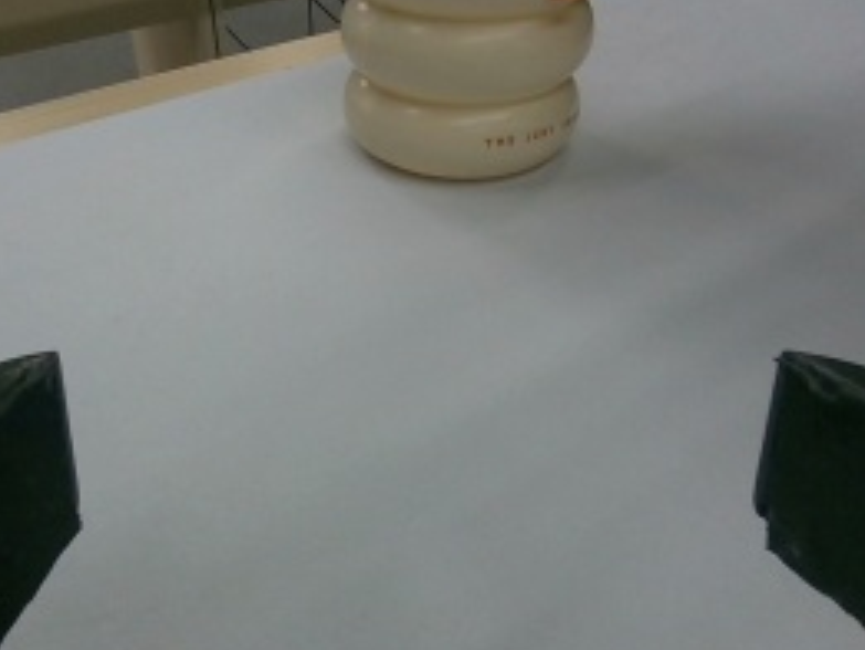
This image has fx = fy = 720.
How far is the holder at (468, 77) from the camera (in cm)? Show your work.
Actual size ≈ 9.3 cm
Edges: (349, 53), (584, 53)
Size in the image = 584 - 349 = 235 px
Depth = focal length · actual size / size in the image = 720 · 9.3 / 235 = 28.5 cm
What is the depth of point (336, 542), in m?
0.173
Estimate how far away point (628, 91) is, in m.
0.379
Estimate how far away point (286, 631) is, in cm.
15.6
